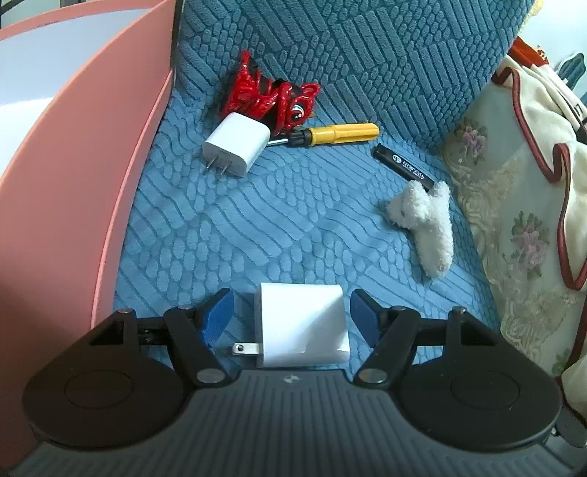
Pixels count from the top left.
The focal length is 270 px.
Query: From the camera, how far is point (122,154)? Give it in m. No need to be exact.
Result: I'd say 0.15 meters.
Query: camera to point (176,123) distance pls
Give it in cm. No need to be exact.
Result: Roughly 23 centimeters from the viewpoint.
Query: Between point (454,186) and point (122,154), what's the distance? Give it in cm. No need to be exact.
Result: About 37 centimeters.
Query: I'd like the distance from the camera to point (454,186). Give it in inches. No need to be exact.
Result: It's about 13 inches away.
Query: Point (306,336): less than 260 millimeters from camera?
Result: Yes.
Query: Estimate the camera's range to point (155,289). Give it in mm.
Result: 158 millimeters.
